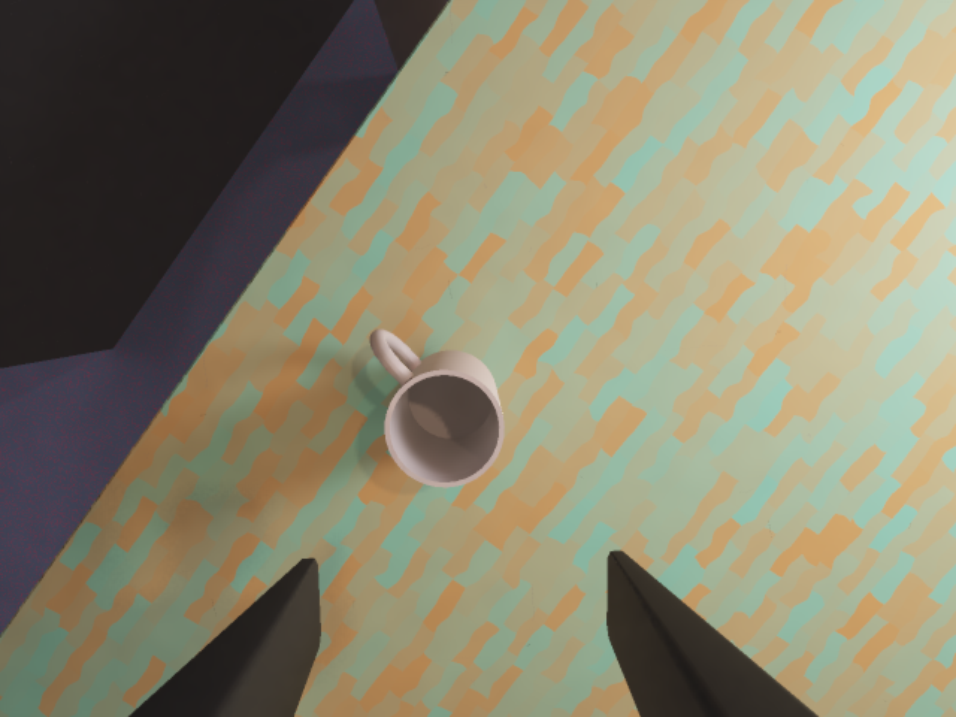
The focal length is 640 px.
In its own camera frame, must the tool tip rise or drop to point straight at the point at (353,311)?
up
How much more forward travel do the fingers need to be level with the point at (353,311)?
37.0 centimeters
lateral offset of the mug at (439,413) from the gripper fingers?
left: 1.5 centimeters
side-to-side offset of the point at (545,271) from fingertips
right: 6.3 centimeters
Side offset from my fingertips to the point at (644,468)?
right: 13.9 centimeters
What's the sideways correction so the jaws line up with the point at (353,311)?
left: 7.9 centimeters
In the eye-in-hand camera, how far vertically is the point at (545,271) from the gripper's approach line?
up: 6.1 centimeters
